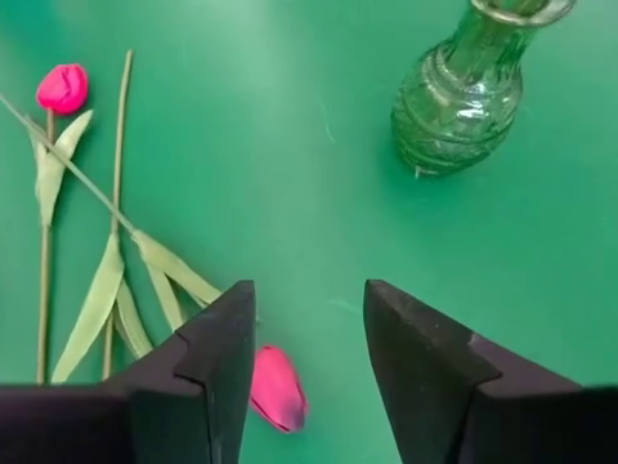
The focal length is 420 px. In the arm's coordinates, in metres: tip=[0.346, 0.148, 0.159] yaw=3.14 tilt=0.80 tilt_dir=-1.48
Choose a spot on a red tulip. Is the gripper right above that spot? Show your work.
Red tulip: at (277, 395)
Going straight down, the gripper lands at: (313, 369)
Offset right in the picture ≈ -0.020 m
Offset up in the picture ≈ -0.016 m
Picture right, in the arm's axes = (cos(yaw), sin(yaw)) = (cos(3.14), sin(3.14)) = (-1.000, 0.002)
Picture up, in the arm's axes = (-sin(yaw), cos(yaw)) = (-0.002, -1.000)
Move = offset right × picture right + offset up × picture up = -0.020 × (-1.000, 0.002) + (-0.016) × (-0.002, -1.000) = (0.020, 0.016) m
Goal = tip + move = (0.346, 0.148) + (0.020, 0.016) = (0.366, 0.164) m
Distance to move = √(0.020² + 0.016²) = 0.026 m
Lined up (within 0.02 m)? 0.026 ≥ 0.02, so no
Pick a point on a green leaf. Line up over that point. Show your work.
Green leaf: at (102, 294)
Going straight down, the gripper lands at: (313, 369)
Offset right in the picture ≈ -0.131 m
Offset up in the picture ≈ 0.045 m
Picture right, in the arm's axes = (cos(yaw), sin(yaw)) = (cos(3.14), sin(3.14)) = (-1.000, 0.002)
Picture up, in the arm's axes = (-sin(yaw), cos(yaw)) = (-0.002, -1.000)
Move = offset right × picture right + offset up × picture up = -0.131 × (-1.000, 0.002) + 0.045 × (-0.002, -1.000) = (0.131, -0.045) m
Goal = tip + move = (0.346, 0.148) + (0.131, -0.045) = (0.477, 0.103) m
Distance to move = √(0.131² + (-0.045)²) = 0.139 m
Already lined up (within 0.02 m)? 0.139 ≥ 0.02, so no
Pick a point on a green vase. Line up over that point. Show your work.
Green vase: at (460, 90)
Going straight down, the gripper lands at: (313, 369)
Offset right in the picture ≈ 0.090 m
Offset up in the picture ≈ 0.141 m
Picture right, in the arm's axes = (cos(yaw), sin(yaw)) = (cos(3.14), sin(3.14)) = (-1.000, 0.002)
Picture up, in the arm's axes = (-sin(yaw), cos(yaw)) = (-0.002, -1.000)
Move = offset right × picture right + offset up × picture up = 0.090 × (-1.000, 0.002) + 0.141 × (-0.002, -1.000) = (-0.090, -0.141) m
Goal = tip + move = (0.346, 0.148) + (-0.090, -0.141) = (0.256, 0.007) m
Distance to move = √((-0.090)² + (-0.141)²) = 0.167 m
Already lined up (within 0.02 m)? 0.167 ≥ 0.02, so no
